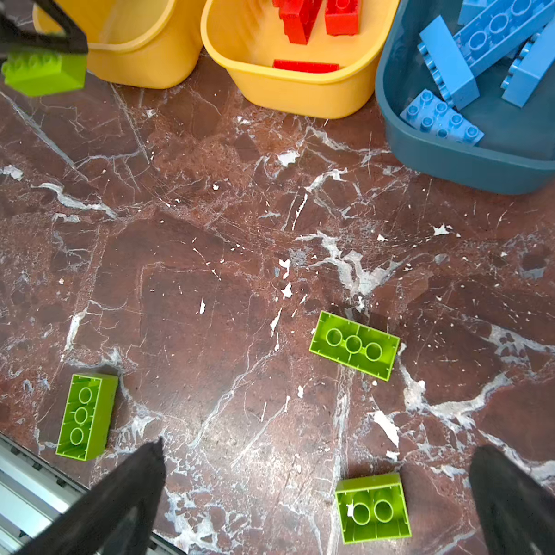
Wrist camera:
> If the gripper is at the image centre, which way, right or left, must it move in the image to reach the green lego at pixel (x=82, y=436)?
left
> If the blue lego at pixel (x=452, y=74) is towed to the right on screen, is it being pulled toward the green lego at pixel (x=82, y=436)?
no
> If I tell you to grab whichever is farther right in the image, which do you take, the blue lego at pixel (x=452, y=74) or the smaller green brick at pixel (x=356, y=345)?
the blue lego
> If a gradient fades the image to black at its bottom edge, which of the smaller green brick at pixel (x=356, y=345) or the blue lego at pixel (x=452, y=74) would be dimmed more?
the smaller green brick
